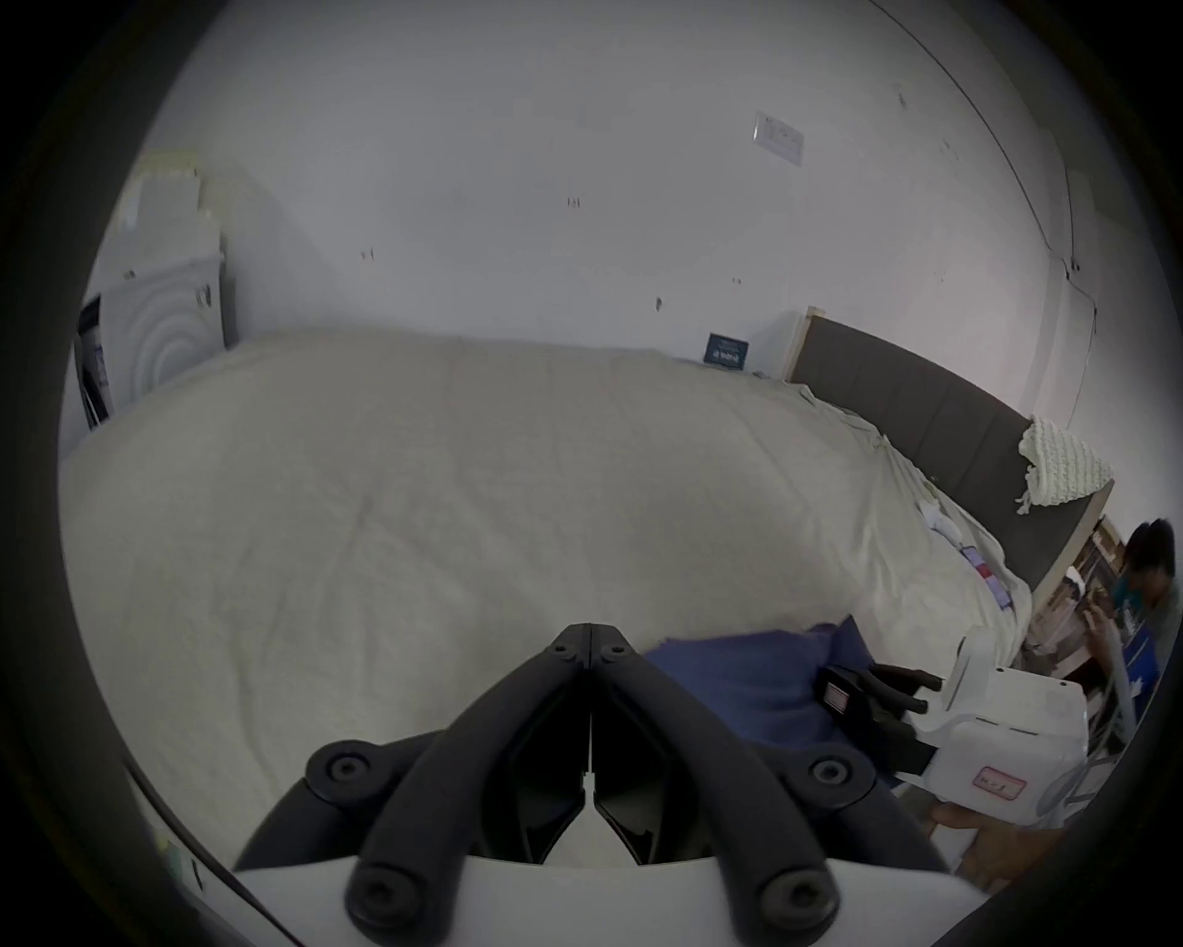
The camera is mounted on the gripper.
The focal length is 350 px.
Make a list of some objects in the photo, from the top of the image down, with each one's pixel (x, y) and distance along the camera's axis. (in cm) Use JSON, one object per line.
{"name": "dark blue box", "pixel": [723, 351], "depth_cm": 120.0}
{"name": "dark blue cloth", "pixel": [760, 685], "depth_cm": 20.8}

